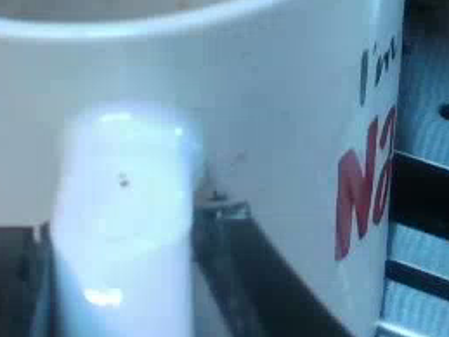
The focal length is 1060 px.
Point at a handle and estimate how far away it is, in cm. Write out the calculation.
Position in the image: (120, 224)
Edge pixels: (55, 279), (190, 280)
Size in the image = √((190 - 55)² + (280 - 279)²) = 135 px
Actual size ≈ 1.3 cm
Depth = focal length × actual size / size in the image = 1060 × 1.3 / 135 = 10.2 cm
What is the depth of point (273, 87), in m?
0.145
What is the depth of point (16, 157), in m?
0.148
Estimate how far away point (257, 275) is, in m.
0.091
